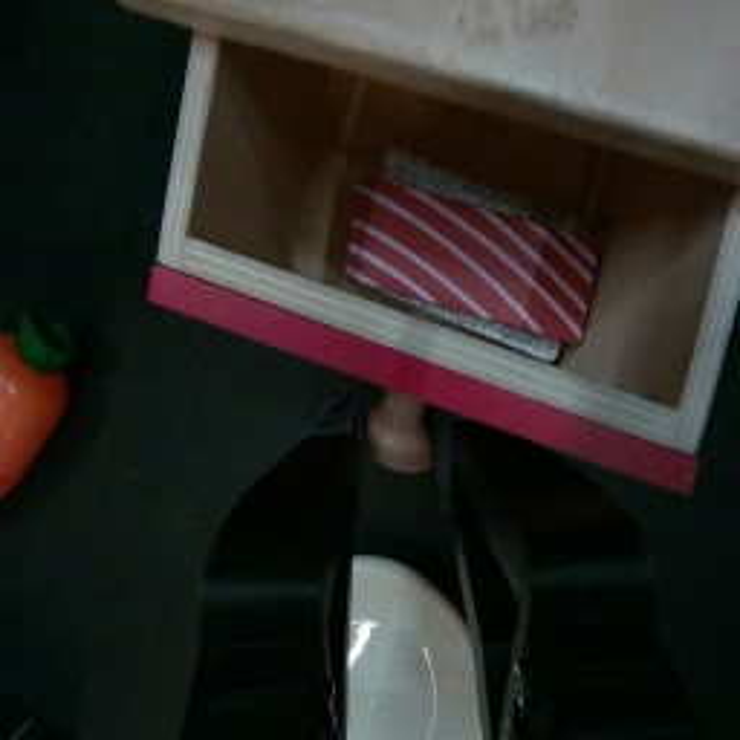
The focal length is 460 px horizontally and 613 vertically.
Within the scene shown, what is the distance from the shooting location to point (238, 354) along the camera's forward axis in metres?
0.177

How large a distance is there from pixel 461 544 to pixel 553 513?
4.1 centimetres

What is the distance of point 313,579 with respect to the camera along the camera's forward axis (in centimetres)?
7.1

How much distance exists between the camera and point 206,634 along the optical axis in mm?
71

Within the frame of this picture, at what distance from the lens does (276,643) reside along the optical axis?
70mm

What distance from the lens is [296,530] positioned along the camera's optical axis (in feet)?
0.257

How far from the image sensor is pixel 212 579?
0.233 ft

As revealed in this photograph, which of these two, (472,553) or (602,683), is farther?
(472,553)

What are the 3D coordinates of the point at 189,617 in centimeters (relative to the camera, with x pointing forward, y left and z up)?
(18.1, 7.4, -7.5)

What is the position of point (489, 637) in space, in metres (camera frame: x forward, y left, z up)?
(0.102, -0.027, -0.046)

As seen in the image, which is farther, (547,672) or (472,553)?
(472,553)

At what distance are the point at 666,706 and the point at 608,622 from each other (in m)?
0.010

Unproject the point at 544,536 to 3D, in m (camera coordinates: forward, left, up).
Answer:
(0.074, -0.028, -0.021)

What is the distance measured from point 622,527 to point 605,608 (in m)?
0.010

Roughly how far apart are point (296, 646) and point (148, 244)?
0.482 ft

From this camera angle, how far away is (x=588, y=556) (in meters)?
0.072

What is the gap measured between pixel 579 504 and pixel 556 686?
2.5 cm

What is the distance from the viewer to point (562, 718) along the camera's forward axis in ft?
0.207

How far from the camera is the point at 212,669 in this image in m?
0.068
